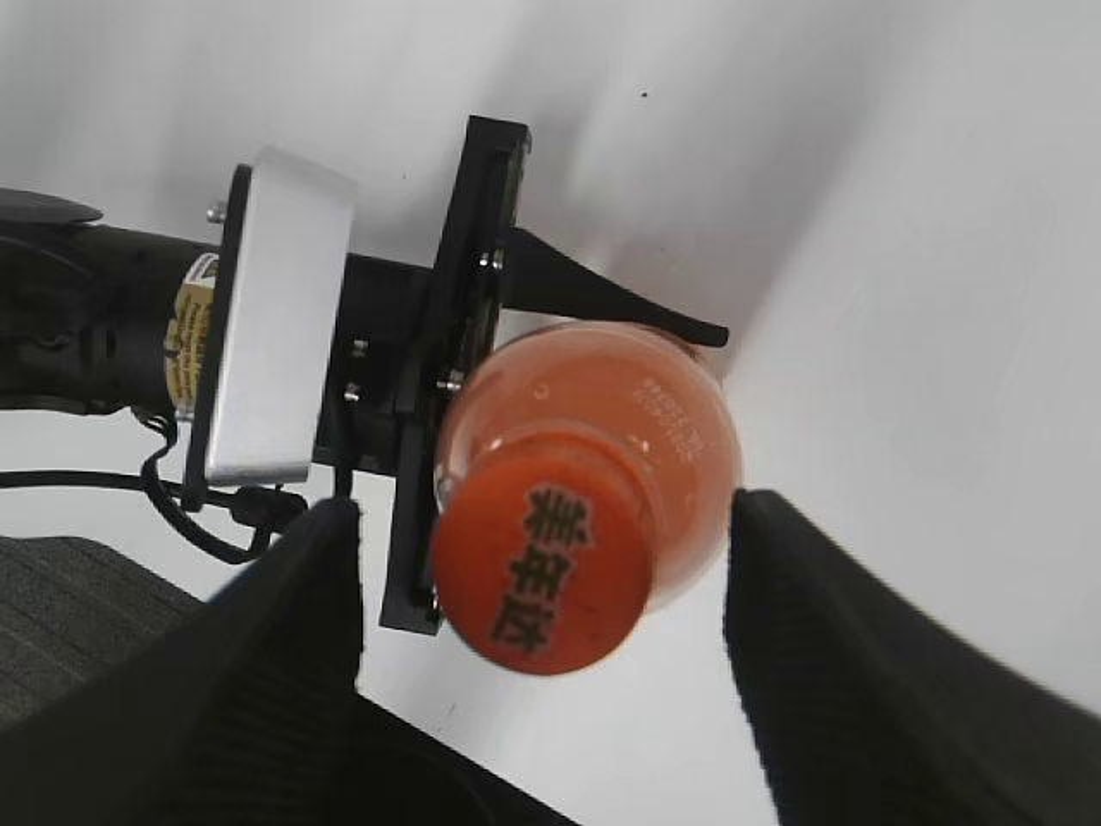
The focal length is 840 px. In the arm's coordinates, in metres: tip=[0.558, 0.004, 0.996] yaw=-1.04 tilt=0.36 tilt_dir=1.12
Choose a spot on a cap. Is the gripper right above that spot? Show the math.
Cap: pixel (544, 573)
Spot straight below the gripper: (546, 558)
Offset right in the picture ≈ 0.003 m
Offset up in the picture ≈ 0.003 m
Picture right, in the arm's axes = (cos(yaw), sin(yaw)) = (cos(-1.04), sin(-1.04)) = (0.506, -0.862)
Picture up, in the arm's axes = (-sin(yaw), cos(yaw)) = (0.862, 0.506)
Move = offset right × picture right + offset up × picture up = 0.003 × (0.506, -0.862) + 0.003 × (0.862, 0.506) = (0.004, -0.001) m
Target = tip + move = (0.558, 0.004) + (0.004, -0.001) = (0.562, 0.003) m
Length of the move = √(0.004² + (-0.001)²) = 0.004 m
Lined up (within 0.02 m)? 0.004 < 0.02, so yes
